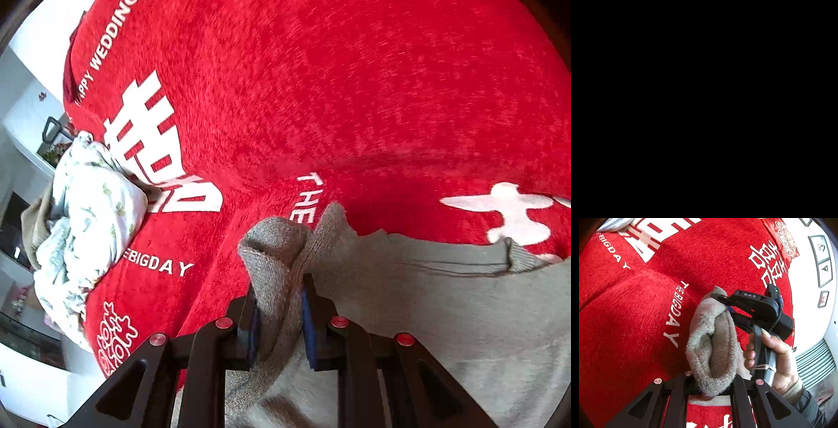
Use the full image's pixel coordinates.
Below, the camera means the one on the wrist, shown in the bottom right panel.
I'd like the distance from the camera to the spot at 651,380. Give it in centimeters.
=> ~9.8 centimeters.
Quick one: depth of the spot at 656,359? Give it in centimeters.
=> ~12.2 centimeters.
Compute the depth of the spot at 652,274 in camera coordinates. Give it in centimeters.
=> ~24.1 centimeters.
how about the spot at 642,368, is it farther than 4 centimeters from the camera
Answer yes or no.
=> Yes.
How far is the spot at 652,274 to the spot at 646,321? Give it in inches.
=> ~7.9 inches.
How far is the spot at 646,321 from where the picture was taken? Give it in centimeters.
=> ~13.9 centimeters.
